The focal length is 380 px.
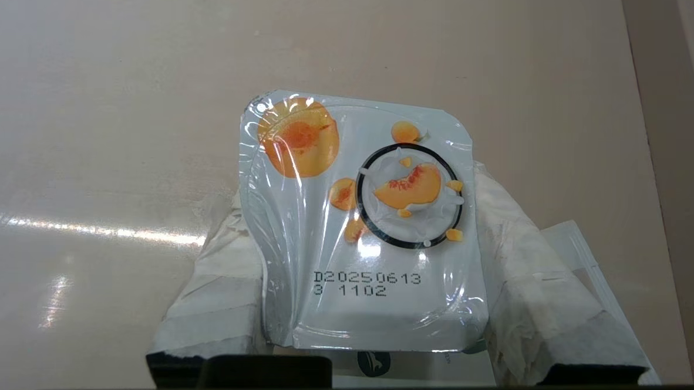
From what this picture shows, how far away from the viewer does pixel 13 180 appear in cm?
15.0

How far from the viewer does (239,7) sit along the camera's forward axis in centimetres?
18.9

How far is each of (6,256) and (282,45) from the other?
0.143 m

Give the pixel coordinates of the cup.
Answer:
[360, 216]

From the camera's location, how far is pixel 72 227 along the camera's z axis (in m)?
0.146

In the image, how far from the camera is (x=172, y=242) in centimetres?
15.1

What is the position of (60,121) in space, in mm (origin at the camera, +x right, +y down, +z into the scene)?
(-123, -32, 160)

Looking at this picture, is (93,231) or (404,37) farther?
(404,37)

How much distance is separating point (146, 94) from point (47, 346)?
0.351 ft

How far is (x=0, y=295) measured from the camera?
0.449 feet

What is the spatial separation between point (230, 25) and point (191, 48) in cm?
2.2

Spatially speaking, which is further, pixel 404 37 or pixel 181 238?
pixel 404 37

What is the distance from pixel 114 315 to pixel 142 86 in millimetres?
99

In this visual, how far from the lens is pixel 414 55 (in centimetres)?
18.9

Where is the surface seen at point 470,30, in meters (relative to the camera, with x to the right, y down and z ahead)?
(0.064, -0.085, 0.199)

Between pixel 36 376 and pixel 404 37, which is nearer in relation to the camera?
pixel 36 376

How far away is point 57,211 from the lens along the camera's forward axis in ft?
0.485

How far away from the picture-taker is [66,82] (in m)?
0.167
